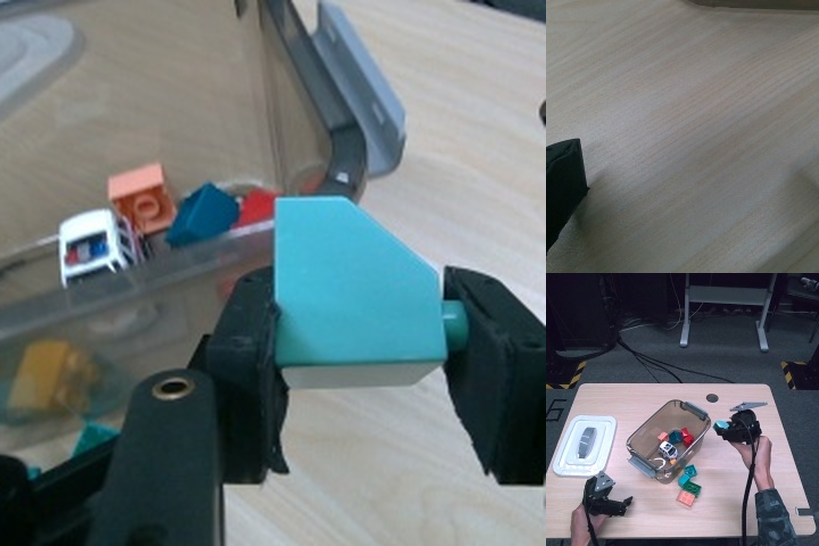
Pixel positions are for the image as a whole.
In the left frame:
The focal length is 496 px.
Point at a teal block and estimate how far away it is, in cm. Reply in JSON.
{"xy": [353, 299], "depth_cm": 8.7}
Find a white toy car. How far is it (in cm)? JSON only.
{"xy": [94, 242], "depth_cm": 25.0}
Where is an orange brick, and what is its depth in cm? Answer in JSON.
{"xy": [142, 196], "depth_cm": 28.2}
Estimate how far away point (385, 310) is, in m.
0.09
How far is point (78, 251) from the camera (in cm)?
24.9
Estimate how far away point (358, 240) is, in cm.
9.2
